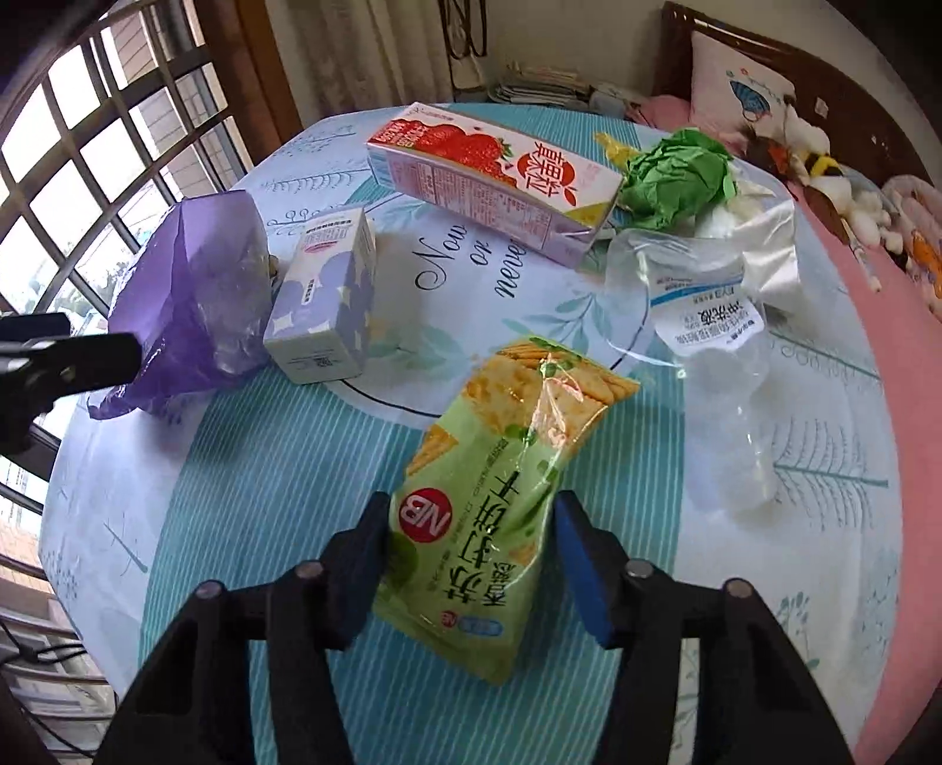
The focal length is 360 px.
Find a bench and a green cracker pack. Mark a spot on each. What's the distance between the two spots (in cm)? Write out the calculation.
Bench: at (236, 501), depth ~ 13.3 cm
Green cracker pack: at (501, 501), depth ~ 10.8 cm
Gap in the image plane ~ 11.6 cm
Depth gap = 13.3 - 10.8 = 2.5 cm
Total distance = sqrt(gap in the image plane**2 + depth gap**2) = sqrt(11.6**2 + 2.5**2) = 11.9 cm
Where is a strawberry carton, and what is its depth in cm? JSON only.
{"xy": [495, 177], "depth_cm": 15.0}
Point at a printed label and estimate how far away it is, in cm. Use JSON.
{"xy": [707, 306], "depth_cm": 12.6}
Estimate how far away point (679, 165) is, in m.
0.126
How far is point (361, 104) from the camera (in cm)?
58.3
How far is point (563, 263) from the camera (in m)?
0.180
